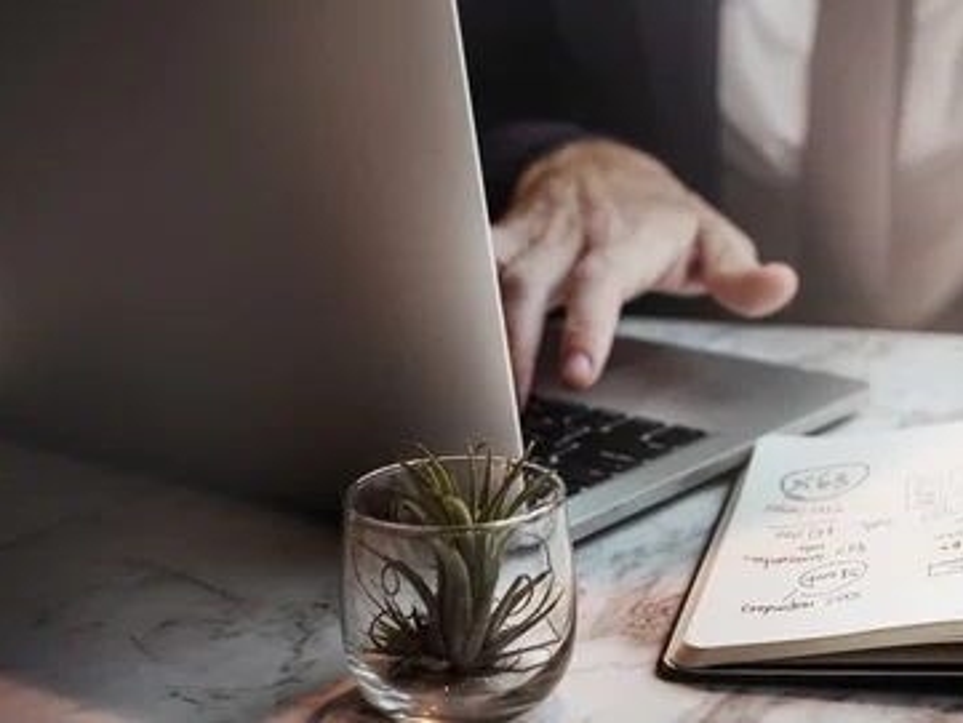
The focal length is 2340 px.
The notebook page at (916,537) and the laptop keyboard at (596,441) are 148 millimetres apart.
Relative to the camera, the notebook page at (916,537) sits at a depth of 741 millimetres.
